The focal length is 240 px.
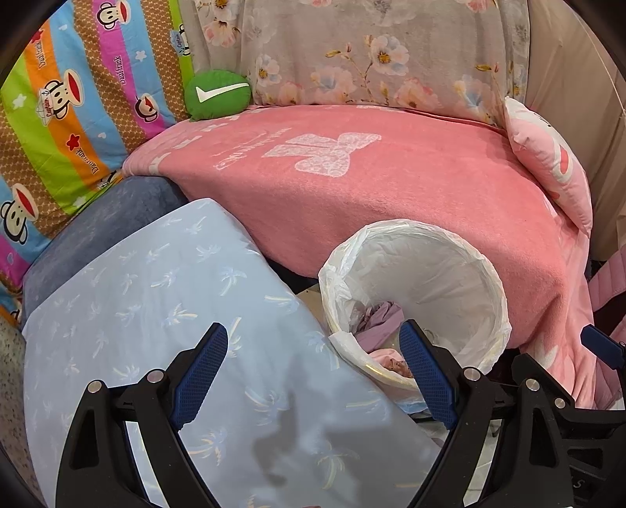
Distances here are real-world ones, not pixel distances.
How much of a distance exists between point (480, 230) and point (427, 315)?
7.74 inches

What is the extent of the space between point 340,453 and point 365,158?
19.63 inches

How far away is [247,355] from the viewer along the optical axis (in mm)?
245

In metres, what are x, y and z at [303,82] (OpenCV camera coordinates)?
(-0.052, -0.805, 0.864)

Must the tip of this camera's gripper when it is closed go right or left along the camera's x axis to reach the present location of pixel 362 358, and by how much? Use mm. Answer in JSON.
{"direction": "right", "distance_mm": 47}

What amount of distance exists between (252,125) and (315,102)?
37.0 cm

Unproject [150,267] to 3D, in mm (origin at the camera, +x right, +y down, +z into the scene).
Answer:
(-289, 8, 357)

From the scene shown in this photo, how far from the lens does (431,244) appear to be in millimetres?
348

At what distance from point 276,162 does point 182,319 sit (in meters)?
0.352

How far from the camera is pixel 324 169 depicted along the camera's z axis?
0.434m

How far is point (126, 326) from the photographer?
0.897 ft

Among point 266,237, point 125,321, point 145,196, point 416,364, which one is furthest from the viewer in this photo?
point 145,196

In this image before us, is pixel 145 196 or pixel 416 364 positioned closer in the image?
pixel 416 364

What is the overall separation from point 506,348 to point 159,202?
3.362 feet

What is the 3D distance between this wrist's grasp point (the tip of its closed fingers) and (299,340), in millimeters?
135

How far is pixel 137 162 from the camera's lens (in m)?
0.733

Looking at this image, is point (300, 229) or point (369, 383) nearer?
point (369, 383)

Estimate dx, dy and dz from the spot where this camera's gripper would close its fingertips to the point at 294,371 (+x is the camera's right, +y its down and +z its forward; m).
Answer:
(-0.021, 0.076, 0.100)

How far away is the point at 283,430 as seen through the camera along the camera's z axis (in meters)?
0.187

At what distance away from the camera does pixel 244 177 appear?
0.471 metres

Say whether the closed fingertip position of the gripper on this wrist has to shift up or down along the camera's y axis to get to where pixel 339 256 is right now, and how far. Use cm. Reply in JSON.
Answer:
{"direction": "up", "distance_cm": 4.2}

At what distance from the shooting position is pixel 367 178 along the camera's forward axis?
40.9 cm

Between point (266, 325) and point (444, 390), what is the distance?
0.752 feet

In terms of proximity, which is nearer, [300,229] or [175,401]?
[175,401]

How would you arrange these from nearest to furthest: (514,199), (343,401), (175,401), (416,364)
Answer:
(175,401) → (416,364) → (343,401) → (514,199)

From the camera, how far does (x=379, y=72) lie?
683mm

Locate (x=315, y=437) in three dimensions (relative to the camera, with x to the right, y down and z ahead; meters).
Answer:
(0.001, 0.162, 0.181)
